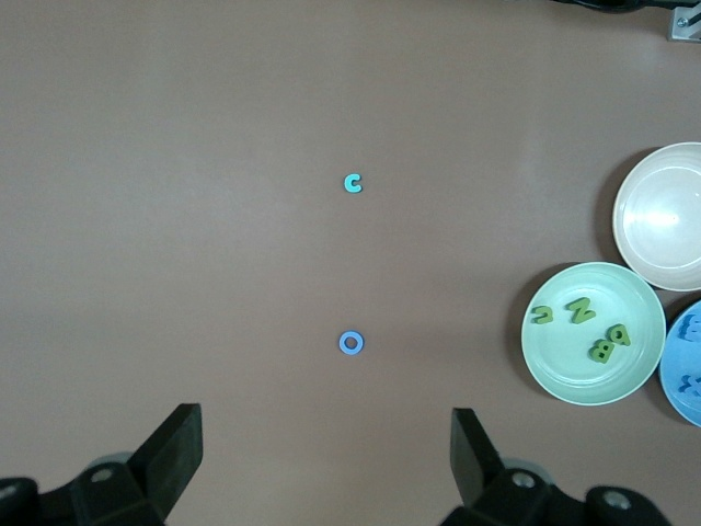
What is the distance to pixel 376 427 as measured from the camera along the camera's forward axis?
605mm

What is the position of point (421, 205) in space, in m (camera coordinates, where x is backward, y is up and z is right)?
(-0.581, 0.085, 0.092)

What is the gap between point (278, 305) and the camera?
1.937 ft

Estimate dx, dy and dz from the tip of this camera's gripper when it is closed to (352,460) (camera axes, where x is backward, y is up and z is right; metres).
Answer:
(-0.444, -0.215, 0.008)

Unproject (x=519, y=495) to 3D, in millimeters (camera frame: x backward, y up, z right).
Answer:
(-99, -53, 39)

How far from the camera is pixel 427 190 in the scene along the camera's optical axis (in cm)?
58.0

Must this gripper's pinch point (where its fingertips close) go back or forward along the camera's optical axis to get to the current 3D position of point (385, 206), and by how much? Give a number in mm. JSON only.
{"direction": "forward", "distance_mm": 417}

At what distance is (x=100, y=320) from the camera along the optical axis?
0.589 m

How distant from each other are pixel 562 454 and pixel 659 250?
1.048ft

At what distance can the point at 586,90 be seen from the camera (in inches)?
22.49

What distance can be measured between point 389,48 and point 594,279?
419 millimetres

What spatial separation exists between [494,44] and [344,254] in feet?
1.140

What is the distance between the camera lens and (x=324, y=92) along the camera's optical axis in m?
0.569

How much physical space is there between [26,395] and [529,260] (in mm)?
733

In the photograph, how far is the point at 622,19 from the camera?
1.854 ft

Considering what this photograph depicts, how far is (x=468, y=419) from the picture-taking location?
13.7 cm

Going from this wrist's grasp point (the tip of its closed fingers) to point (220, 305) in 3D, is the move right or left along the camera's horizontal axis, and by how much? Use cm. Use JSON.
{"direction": "left", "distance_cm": 17.5}

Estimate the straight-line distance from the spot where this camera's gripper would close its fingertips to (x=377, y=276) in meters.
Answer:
0.429

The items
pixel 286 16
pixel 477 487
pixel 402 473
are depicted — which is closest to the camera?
pixel 477 487

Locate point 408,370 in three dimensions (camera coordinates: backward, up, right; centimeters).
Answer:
(-59.9, -14.5, 7.6)

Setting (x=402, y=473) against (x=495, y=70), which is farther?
(x=402, y=473)

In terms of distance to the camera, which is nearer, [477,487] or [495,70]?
[477,487]

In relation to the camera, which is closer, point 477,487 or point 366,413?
point 477,487

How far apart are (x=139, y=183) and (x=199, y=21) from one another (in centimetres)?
23.1

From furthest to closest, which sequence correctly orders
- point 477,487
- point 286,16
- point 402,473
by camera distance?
point 402,473, point 286,16, point 477,487

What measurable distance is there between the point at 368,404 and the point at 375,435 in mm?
46

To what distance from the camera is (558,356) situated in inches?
23.27
